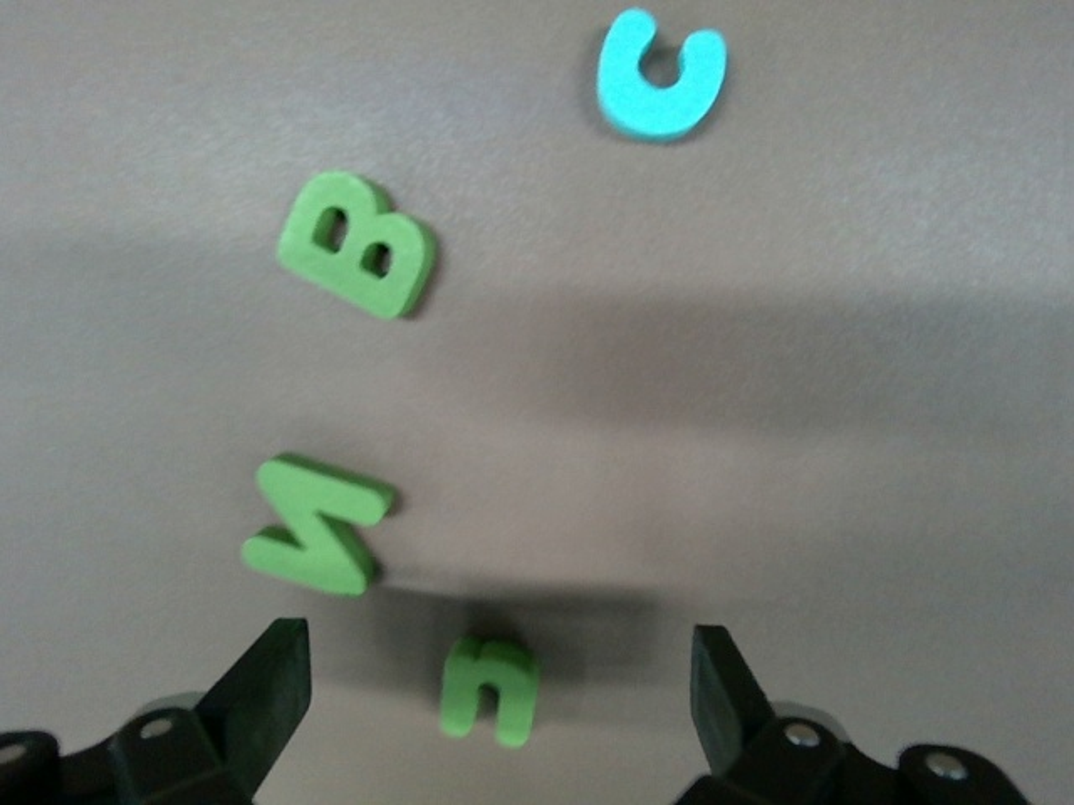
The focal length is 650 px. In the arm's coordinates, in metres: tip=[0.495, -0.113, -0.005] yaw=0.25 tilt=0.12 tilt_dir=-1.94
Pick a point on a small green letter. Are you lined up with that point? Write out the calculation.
Small green letter: at (517, 691)
Where the gripper would land: (501, 655)
Error right in the image ≈ 0.005 m
Error up in the image ≈ -0.008 m
Image right, in the arm's axes = (cos(yaw), sin(yaw)) = (cos(0.25), sin(0.25)) = (0.969, 0.247)
Image up, in the arm's axes = (-sin(yaw), cos(yaw)) = (-0.247, 0.969)
Move = error right × image right + error up × image up = 0.005 × (0.969, 0.247) + (-0.008) × (-0.247, 0.969) = (0.007, -0.007) m
Target = tip + move = (0.495, -0.113) + (0.007, -0.007) = (0.502, -0.120) m
Length of the move = √(0.007² + (-0.007)²) = 0.010 m
Lined up (within 0.02 m)? 0.010 < 0.02, so yes
